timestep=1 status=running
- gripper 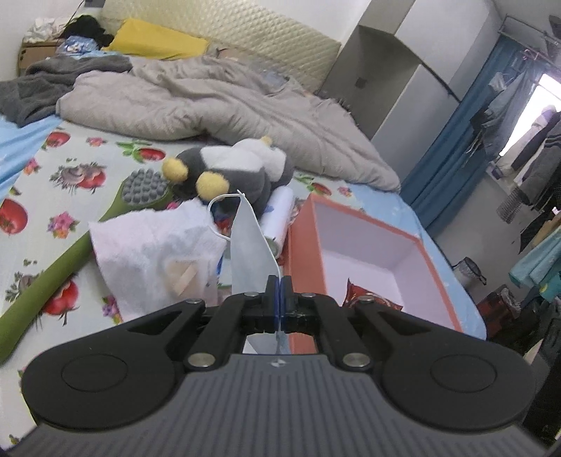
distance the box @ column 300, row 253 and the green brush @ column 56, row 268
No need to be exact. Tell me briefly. 37 cm
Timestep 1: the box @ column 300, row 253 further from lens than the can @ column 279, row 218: No
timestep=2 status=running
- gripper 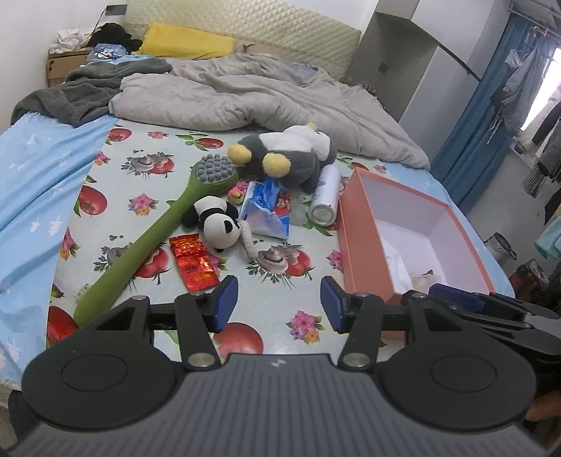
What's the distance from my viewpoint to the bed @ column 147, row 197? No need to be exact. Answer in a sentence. The bed @ column 147, row 197 sits about 46 cm away.
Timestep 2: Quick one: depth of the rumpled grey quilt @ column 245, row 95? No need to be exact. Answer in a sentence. The rumpled grey quilt @ column 245, row 95 sits about 75 cm away.
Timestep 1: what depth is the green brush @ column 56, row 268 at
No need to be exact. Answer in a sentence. I'd say 25 cm.
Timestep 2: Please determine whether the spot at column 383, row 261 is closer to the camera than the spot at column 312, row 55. Yes
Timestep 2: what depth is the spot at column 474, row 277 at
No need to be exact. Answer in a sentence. The camera is 45 cm from the spot at column 474, row 277.
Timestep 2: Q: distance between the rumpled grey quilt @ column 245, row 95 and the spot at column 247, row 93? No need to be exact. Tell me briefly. About 1 cm apart.
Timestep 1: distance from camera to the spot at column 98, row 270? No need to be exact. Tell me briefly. About 31 cm.
